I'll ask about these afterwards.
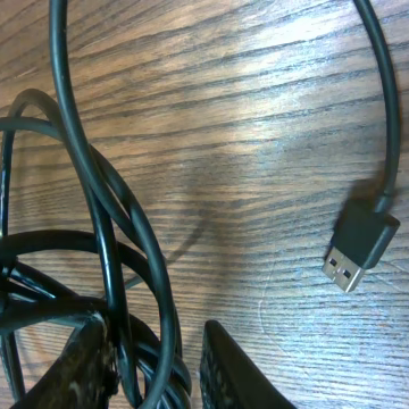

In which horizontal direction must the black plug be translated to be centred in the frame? Left.
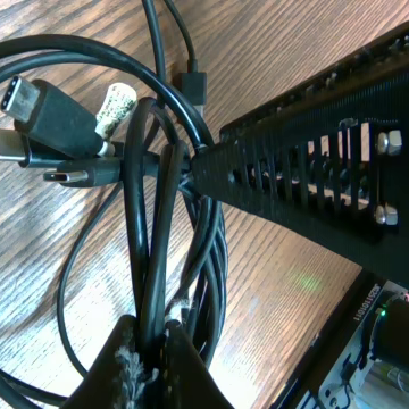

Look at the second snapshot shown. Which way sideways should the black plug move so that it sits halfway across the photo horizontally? Right.
